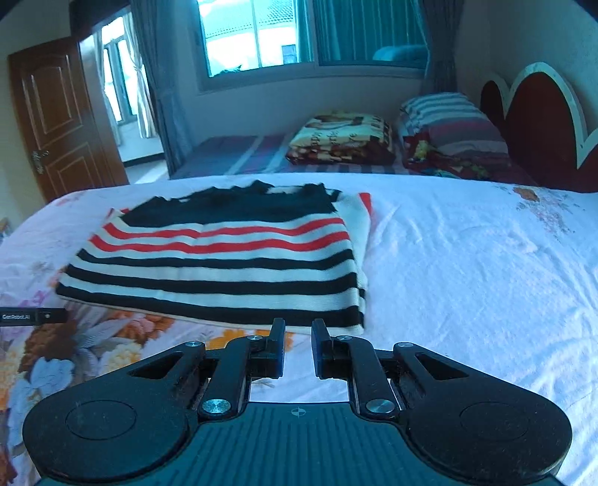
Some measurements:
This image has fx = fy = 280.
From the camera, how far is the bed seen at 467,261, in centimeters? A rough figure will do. About 31 cm.
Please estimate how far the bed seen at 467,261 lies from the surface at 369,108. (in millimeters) About 1617 mm.
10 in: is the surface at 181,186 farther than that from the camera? Yes.
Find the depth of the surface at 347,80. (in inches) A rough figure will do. About 59 in.
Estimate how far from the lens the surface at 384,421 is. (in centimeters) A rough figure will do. About 5 cm.
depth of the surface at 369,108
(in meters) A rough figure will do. About 1.57 m.
